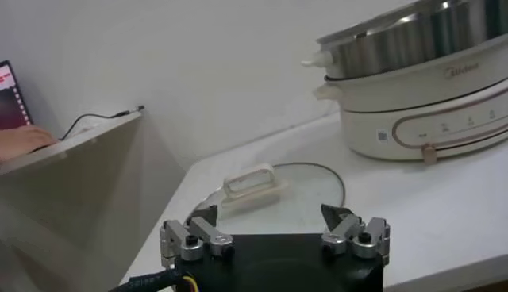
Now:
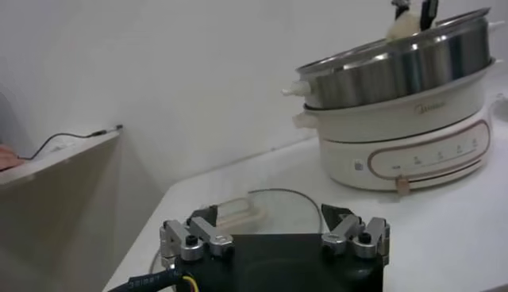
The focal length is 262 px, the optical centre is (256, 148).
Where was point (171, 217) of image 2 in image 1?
[194, 192]
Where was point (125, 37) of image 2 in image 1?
[143, 17]
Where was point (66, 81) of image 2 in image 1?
[88, 64]
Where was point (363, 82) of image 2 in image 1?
[388, 48]
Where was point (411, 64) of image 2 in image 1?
[441, 25]
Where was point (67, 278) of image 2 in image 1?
[101, 252]
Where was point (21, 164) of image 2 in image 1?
[53, 144]
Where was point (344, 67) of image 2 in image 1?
[368, 33]
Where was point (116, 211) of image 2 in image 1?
[141, 189]
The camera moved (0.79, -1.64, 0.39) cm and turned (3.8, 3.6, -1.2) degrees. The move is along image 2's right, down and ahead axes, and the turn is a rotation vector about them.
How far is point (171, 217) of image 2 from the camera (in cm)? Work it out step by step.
Match in image 1: (194, 192)
Lens distortion: small
Corrected for the turn = (194, 192) rotated by (-3.8, -3.6, 1.2) degrees = (174, 209)
Parallax in y = 209 - 217 = -8 px, too small to triangulate
Depth ≈ 57.8 cm
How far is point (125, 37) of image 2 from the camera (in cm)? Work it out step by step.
Match in image 1: (143, 17)
Lens distortion: small
Corrected for the turn = (143, 17) rotated by (-3.8, -3.6, 1.2) degrees = (129, 32)
Parallax in y = 32 - 37 = -5 px, too small to triangulate
Depth ≈ 71.3 cm
